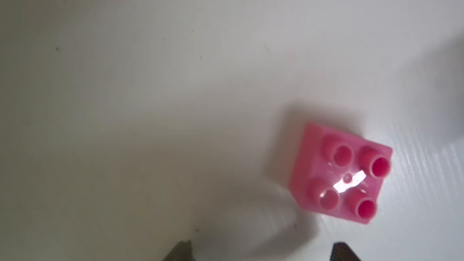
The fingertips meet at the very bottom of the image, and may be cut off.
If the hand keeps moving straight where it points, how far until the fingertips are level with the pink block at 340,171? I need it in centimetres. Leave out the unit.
0.8
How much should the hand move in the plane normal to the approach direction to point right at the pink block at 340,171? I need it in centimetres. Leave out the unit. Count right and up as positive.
3.1, 3.5
